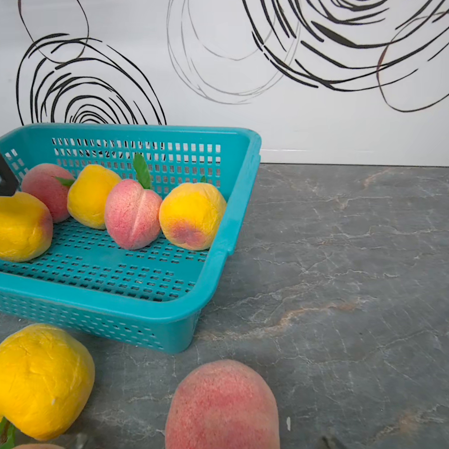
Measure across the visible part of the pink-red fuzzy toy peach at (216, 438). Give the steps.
Actual size ~ 6.7 cm
Edges: (165, 443), (278, 434)
Apparent size = sqrt((278 - 165)**2 + (443 - 434)**2) = 113 px
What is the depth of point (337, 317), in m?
0.285
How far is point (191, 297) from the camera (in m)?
0.182
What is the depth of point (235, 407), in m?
0.171
